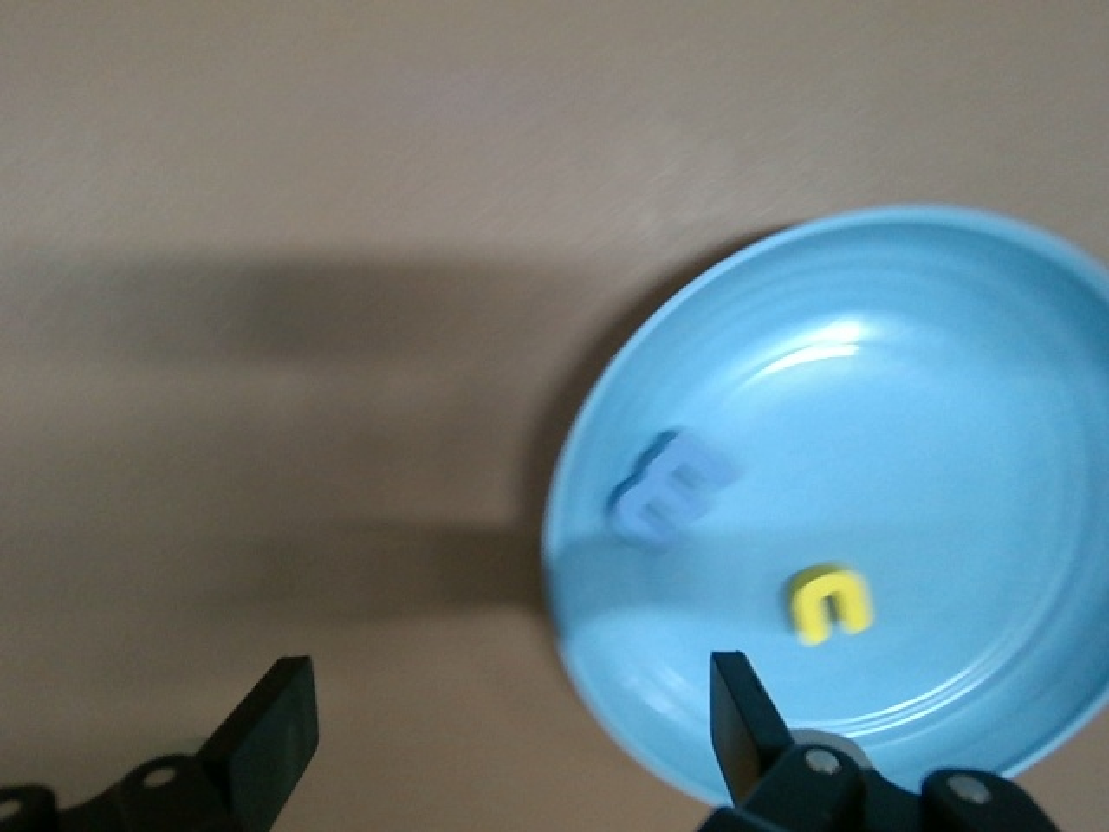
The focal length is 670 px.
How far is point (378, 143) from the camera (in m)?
0.191
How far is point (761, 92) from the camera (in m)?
0.192
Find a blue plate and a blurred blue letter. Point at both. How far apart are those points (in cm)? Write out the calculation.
Blue plate: pixel (971, 451), depth ≈ 21.6 cm
Blurred blue letter: pixel (674, 487), depth ≈ 21.1 cm
Difference in the image plane ≈ 9.8 cm
Depth difference = 21.6 - 21.1 = 0.5 cm
Distance = √(difference in the image plane² + depth difference²) = √(9.8² + 0.5²) = 9.8 cm
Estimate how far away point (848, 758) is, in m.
0.104
